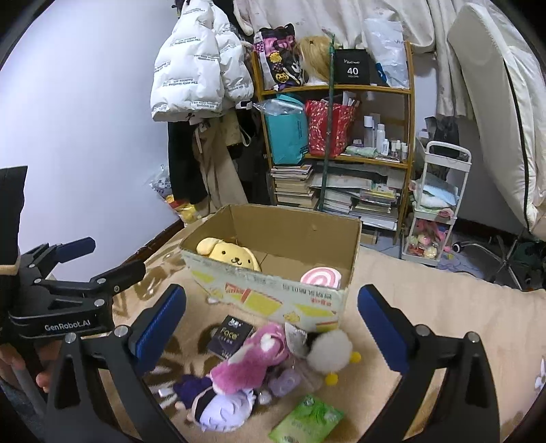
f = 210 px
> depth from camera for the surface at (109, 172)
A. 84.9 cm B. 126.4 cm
A
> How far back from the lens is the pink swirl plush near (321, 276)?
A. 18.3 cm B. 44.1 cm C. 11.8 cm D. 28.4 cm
D
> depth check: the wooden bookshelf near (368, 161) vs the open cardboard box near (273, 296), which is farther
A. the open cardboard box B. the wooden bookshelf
B
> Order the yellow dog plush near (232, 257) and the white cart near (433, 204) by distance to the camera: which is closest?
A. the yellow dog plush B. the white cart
A
